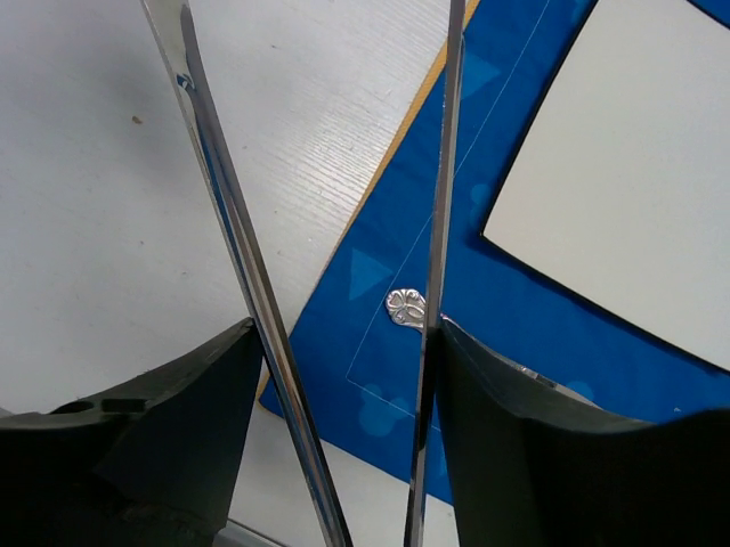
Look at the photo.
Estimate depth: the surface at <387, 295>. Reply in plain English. I'd say 30.4 cm.
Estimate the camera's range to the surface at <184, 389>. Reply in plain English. It's about 8.8 cm away.
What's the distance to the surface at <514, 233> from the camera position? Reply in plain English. The depth is 29.4 cm.
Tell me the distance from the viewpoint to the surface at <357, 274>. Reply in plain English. That's 30.3 cm.
